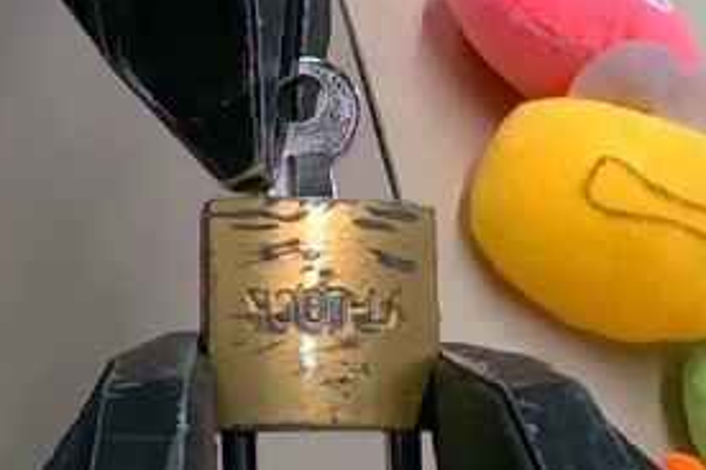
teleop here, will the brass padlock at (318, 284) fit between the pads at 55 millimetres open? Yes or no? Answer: Yes.
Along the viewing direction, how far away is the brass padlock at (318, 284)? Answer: 112 millimetres.
